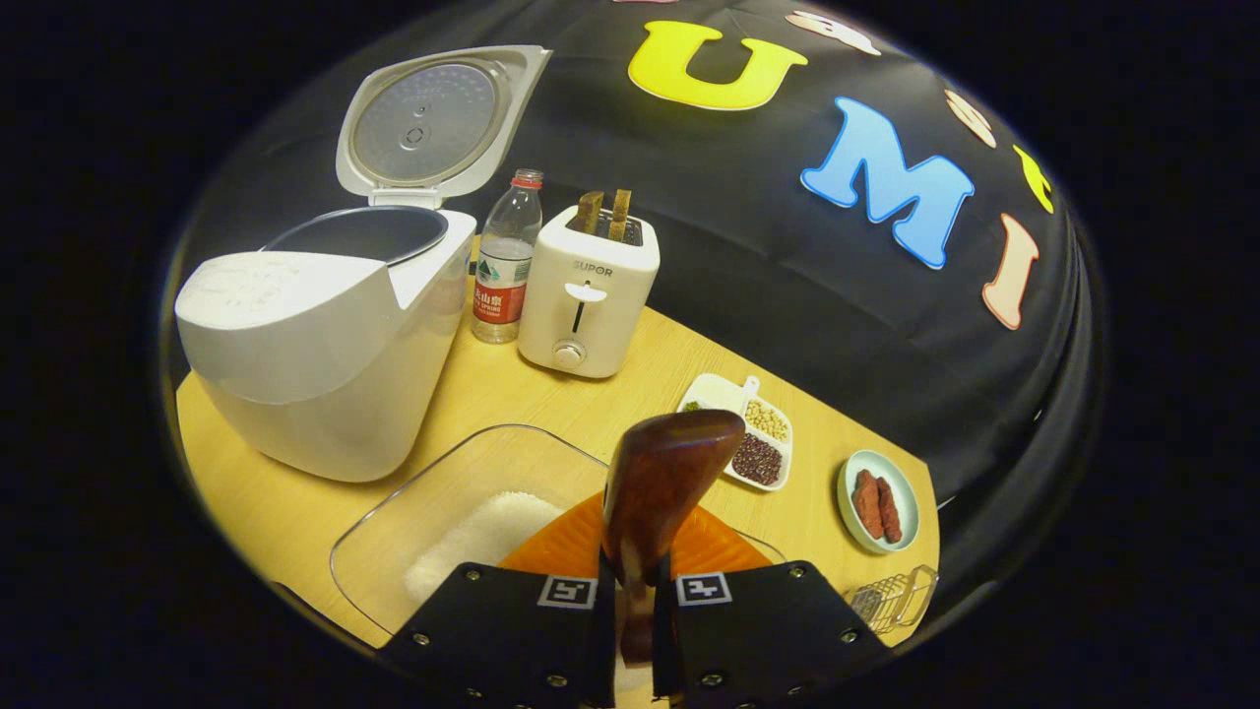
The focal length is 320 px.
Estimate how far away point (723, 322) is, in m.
0.581
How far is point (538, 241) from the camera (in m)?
0.251
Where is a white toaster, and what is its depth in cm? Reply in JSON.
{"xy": [593, 272], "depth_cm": 25.0}
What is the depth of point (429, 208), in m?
0.253
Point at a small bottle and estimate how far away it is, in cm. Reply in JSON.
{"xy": [514, 223], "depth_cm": 25.5}
